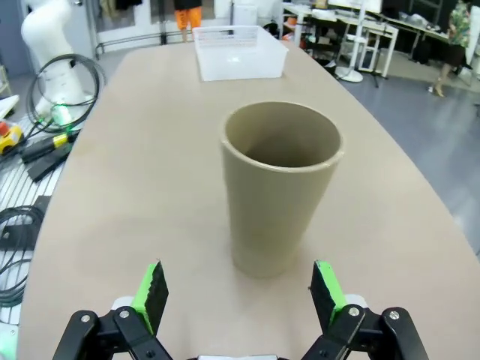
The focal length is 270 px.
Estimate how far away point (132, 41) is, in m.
3.337
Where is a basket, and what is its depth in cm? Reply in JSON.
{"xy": [245, 54], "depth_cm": 56.3}
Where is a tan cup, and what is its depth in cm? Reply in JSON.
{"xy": [282, 149], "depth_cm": 23.2}
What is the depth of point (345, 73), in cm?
274.0
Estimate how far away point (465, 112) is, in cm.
259.4
